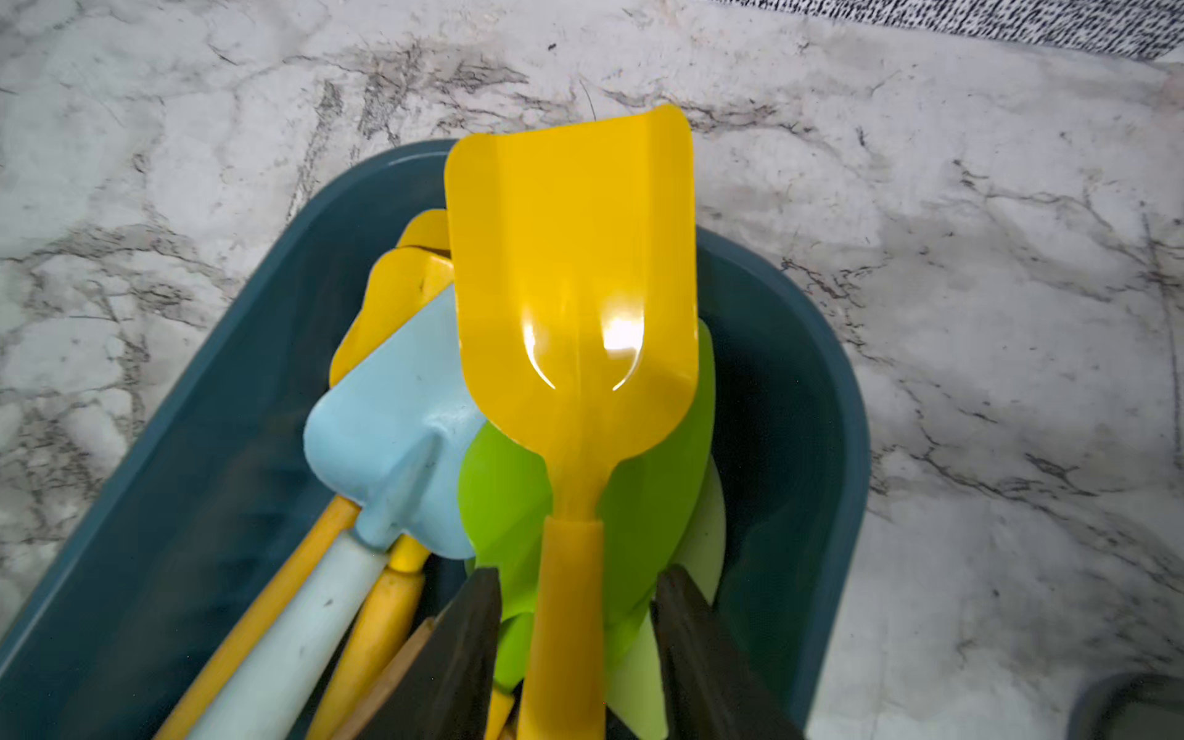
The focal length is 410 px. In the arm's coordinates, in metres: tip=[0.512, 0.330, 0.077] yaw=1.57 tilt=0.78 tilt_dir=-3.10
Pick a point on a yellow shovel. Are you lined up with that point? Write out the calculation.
Yellow shovel: pixel (573, 201)
Spot straight below the gripper: (585, 561)
Offset right in the picture ≈ -0.002 m
Offset up in the picture ≈ 0.090 m
Picture right, in the arm's axes = (cos(yaw), sin(yaw)) = (cos(1.57), sin(1.57)) = (0.001, 1.000)
Picture up, in the arm's axes = (-sin(yaw), cos(yaw)) = (-1.000, 0.001)
Move = offset right * picture right + offset up * picture up = -0.002 * (0.001, 1.000) + 0.090 * (-1.000, 0.001) = (-0.090, -0.002) m
New position = tip + move = (0.512, 0.330) + (-0.090, -0.002) = (0.422, 0.328) m
Length of the move = sqrt((-0.090)^2 + (-0.002)^2) = 0.090 m
Lined up (within 0.02 m)? 0.090 >= 0.02, so no
